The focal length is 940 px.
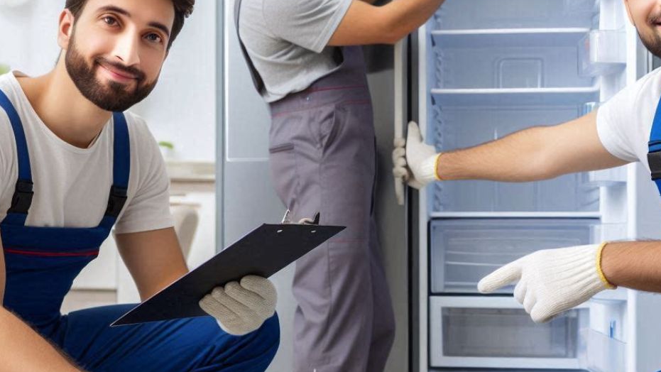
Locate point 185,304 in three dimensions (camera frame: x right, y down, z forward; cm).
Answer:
(-21, 17, 137)

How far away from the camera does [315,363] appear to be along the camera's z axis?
2.18 m

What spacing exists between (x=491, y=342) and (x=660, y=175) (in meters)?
1.28

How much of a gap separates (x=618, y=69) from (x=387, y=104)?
59 cm

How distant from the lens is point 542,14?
2.83 metres

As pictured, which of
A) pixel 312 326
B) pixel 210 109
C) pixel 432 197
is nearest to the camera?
pixel 312 326

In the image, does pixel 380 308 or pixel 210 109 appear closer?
pixel 380 308

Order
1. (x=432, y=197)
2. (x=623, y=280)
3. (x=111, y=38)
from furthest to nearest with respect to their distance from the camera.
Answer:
(x=432, y=197) > (x=111, y=38) > (x=623, y=280)

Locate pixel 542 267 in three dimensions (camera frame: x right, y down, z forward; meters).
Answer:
(0.30, 0.12, 1.32)

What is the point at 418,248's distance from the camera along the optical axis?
8.01 ft

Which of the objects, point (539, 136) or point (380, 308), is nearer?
point (539, 136)

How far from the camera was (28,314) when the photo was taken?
1.59 metres

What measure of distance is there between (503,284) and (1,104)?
82 cm

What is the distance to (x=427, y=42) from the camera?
8.05 feet

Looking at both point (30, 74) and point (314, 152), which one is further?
point (30, 74)

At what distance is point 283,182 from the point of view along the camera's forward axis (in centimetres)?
231

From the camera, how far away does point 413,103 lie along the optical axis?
2438 mm

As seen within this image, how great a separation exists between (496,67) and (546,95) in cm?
25

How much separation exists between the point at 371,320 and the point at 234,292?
31.0 inches

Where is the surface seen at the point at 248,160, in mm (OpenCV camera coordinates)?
(-216, -66, 2488)

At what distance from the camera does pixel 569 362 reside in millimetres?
2563

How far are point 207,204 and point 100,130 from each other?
2.78m

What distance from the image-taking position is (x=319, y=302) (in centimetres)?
218
